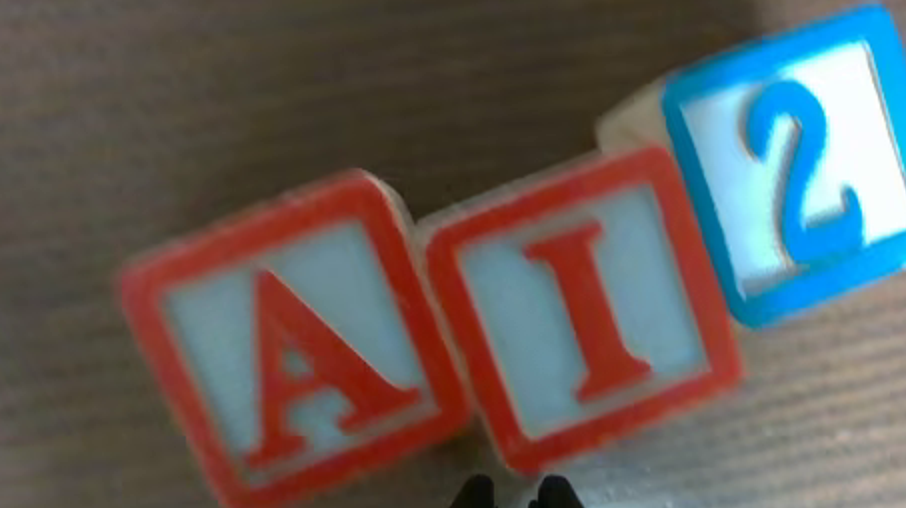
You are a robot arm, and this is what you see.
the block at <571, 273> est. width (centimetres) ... 2.9
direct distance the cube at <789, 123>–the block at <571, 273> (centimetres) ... 3.0
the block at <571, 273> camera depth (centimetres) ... 7.1
